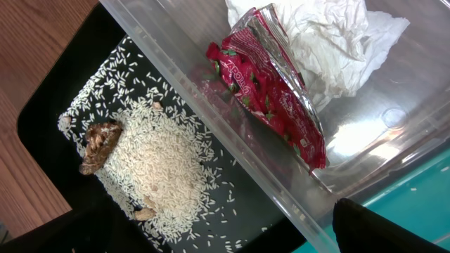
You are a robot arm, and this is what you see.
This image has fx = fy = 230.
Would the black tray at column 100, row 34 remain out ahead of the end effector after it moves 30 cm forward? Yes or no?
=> No.
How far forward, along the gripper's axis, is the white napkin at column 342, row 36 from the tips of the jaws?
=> 10.5 cm.
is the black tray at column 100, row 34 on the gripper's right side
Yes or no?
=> No.
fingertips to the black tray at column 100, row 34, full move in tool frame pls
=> 12.5 cm left, 5.6 cm up and 17.4 cm forward.
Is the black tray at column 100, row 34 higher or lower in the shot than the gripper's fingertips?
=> Higher.
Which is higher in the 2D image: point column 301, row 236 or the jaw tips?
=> The jaw tips.
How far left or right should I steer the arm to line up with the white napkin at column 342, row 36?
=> 8.5 cm right.
